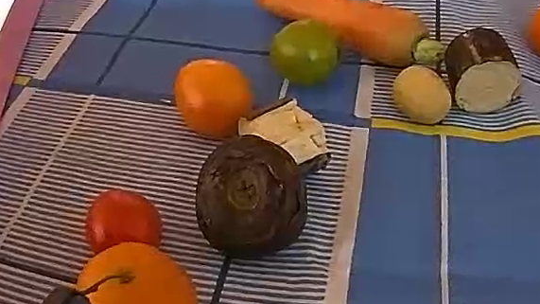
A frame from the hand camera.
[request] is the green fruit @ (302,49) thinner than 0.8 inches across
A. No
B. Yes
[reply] A
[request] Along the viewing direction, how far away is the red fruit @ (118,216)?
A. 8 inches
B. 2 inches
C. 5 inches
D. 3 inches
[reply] A
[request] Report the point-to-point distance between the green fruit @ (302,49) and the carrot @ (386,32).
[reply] 2 inches
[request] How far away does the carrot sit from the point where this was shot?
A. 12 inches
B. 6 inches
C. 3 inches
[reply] A
